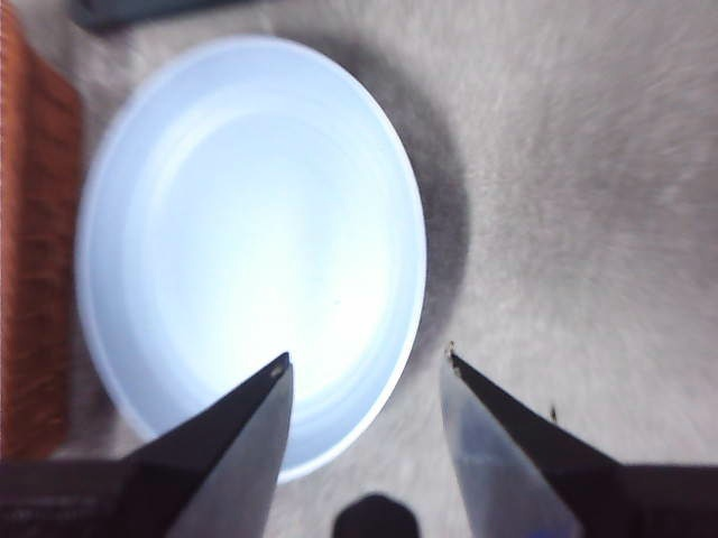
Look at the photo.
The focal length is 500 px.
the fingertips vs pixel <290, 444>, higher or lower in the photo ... higher
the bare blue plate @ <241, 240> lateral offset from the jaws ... 6.7cm left
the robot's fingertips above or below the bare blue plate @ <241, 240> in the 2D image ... below
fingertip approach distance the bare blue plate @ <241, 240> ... 15.0cm
